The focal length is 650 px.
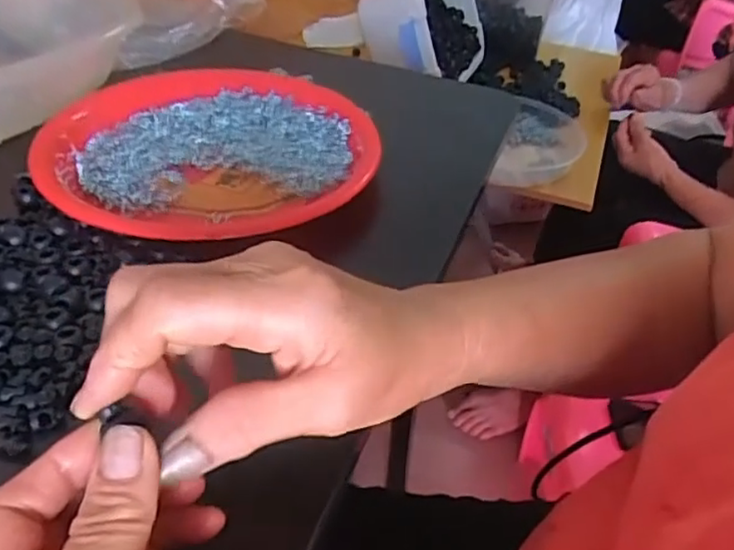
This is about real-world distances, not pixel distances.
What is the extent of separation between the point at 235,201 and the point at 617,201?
729 mm

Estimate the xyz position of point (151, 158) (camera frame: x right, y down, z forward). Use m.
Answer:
(-0.153, -0.084, 0.486)

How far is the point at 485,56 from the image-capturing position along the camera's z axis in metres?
1.16

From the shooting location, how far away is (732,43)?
190.3 cm

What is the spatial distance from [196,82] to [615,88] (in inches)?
29.34

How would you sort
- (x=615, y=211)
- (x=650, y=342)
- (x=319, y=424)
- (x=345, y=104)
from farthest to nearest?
(x=615, y=211)
(x=345, y=104)
(x=650, y=342)
(x=319, y=424)

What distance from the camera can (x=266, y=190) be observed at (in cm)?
46.6

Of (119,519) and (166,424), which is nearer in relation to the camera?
(119,519)

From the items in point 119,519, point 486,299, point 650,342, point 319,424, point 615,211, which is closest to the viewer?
point 119,519

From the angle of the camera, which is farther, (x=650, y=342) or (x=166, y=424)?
(x=650, y=342)

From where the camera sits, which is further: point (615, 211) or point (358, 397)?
point (615, 211)

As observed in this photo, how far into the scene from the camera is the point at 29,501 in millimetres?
219

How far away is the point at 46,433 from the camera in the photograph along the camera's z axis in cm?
31.6

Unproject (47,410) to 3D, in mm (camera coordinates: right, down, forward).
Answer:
(-145, 62, 316)

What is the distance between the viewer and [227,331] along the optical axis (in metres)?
0.22

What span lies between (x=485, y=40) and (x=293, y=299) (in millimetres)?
1080

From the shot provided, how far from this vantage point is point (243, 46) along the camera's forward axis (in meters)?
0.67

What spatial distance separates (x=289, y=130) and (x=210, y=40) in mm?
206

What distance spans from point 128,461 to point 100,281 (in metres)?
0.19

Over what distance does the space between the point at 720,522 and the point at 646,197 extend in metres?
0.88

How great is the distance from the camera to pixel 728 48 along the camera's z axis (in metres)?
1.94

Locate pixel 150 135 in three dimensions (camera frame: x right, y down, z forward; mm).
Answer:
(-161, -105, 508)

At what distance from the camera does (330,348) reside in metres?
0.23
